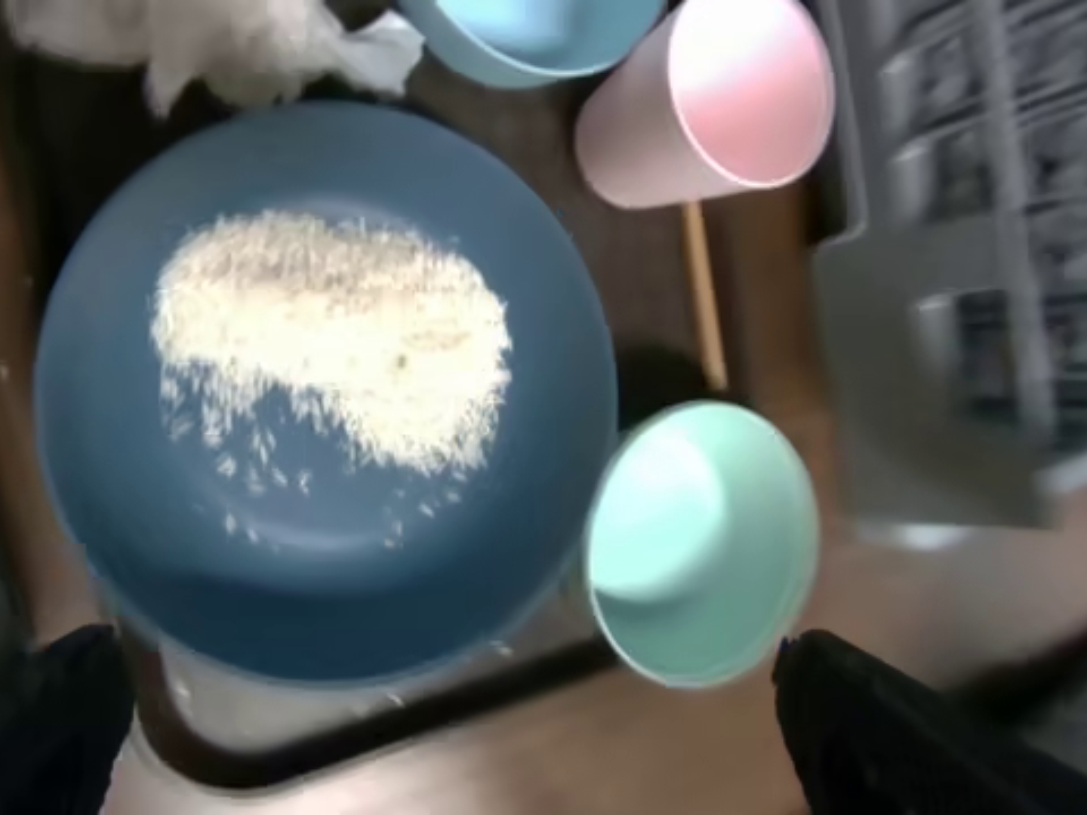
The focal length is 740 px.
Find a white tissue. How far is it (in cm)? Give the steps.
Location: (259, 46)
Edge pixels: (62, 57), (420, 57)
Size in pixels = 420 - 62 = 358 px
True size ≈ 12.9 cm
Distance from the camera = focal length · true size / size in pixels = 740 · 12.9 / 358 = 26.7 cm
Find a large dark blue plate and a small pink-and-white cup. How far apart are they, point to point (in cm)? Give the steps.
Large dark blue plate: pixel (304, 603), depth ≈ 27.7 cm
Small pink-and-white cup: pixel (707, 116), depth ≈ 30.1 cm
Gap across the image ≈ 25.1 cm
Depth gap = 30.1 - 27.7 = 2.4 cm
Total distance = √(gap across the image² + depth gap²) = √(25.1² + 2.4²) = 25.2 cm
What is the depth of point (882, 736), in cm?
7.1
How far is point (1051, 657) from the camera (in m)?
0.468
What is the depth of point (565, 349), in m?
0.292
